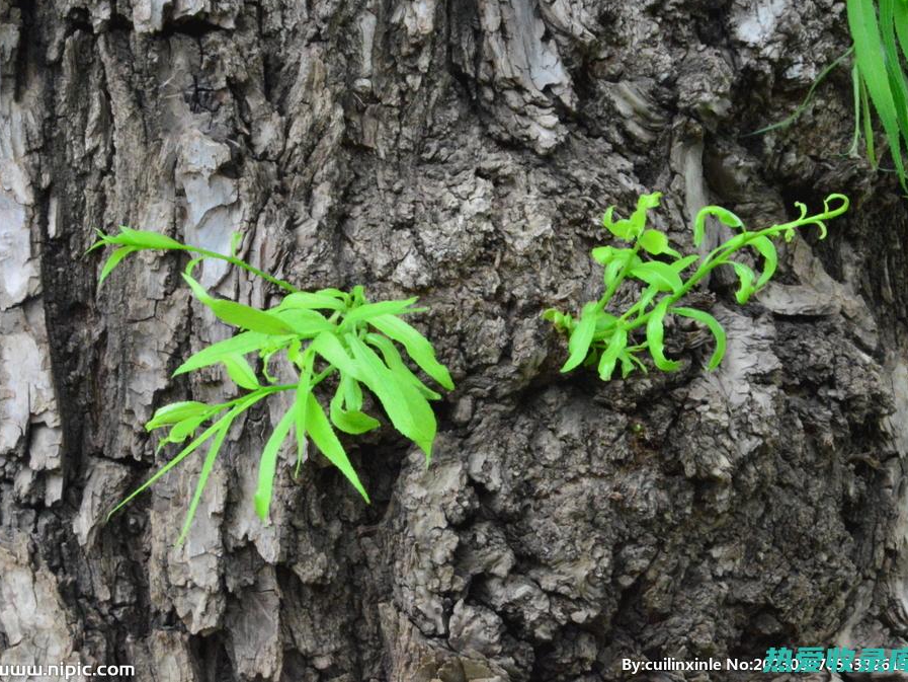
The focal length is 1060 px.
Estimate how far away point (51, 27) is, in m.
0.536
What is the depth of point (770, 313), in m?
0.587
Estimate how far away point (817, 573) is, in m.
0.586
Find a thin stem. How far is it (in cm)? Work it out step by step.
Location: (727, 253)
Edge pixels: (596, 334), (845, 198)
Span in pixels = sqrt((845 - 596)^2 + (334 - 198)^2) = 284 px
Physical span: about 13.3 cm
Distance = focal length * physical span / span in pixels = 1060 * 13.3 / 284 = 49.6 cm
